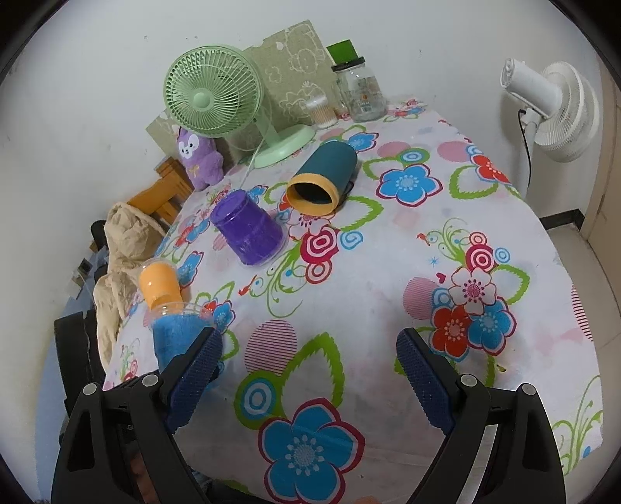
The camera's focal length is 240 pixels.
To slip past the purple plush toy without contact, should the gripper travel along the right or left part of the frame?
right
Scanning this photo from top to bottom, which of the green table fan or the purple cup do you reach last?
the purple cup
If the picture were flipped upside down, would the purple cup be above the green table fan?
yes
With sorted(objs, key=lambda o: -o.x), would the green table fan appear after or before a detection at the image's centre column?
after
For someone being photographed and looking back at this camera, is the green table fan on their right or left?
right
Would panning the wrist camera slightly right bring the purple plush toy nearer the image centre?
no
